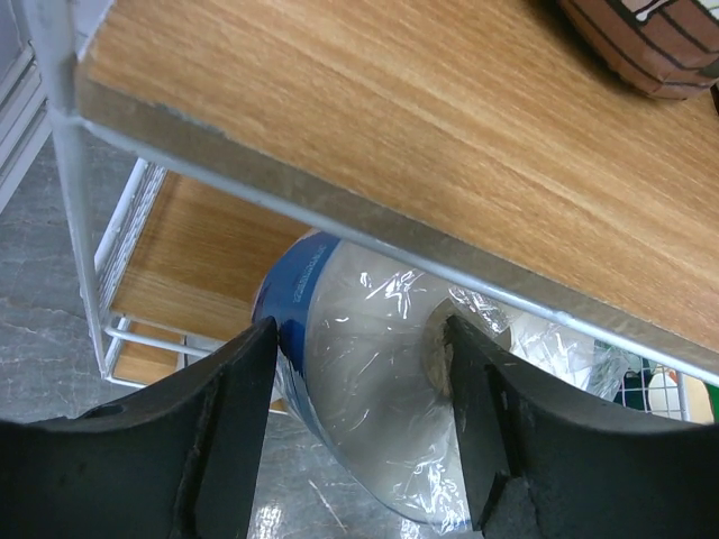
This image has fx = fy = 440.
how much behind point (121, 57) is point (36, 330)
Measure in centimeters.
32.6
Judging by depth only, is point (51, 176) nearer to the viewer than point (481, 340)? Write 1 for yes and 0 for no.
0
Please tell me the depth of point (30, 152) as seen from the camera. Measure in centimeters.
41.7
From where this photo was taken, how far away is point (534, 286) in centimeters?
7.9
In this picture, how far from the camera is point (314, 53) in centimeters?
6.4
